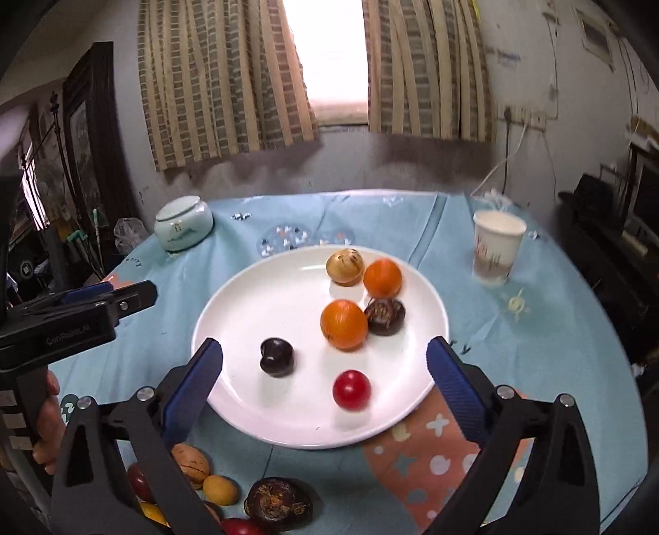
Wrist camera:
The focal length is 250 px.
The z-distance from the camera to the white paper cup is 237 mm.
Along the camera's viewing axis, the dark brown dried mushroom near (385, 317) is 239 mm out.
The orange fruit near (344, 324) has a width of 41 mm.
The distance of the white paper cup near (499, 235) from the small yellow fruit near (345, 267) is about 188 mm.
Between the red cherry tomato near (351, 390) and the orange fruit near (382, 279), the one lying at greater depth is the orange fruit.
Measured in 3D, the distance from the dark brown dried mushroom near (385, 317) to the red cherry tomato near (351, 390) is 87 mm.
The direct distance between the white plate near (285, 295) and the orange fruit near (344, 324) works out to 117 mm.
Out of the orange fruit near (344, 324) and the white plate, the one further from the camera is the white plate.
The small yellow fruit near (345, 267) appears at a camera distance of 300 mm.
